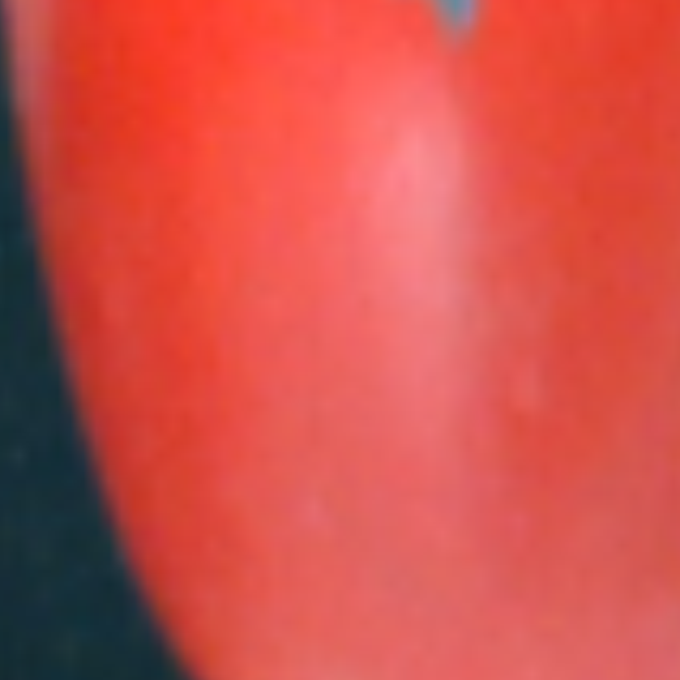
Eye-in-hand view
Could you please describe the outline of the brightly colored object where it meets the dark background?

A smooth curve

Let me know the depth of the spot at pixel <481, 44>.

5.2 centimeters.

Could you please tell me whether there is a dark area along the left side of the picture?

Yes, there is a dark area along the left side.

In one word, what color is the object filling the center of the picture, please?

Red

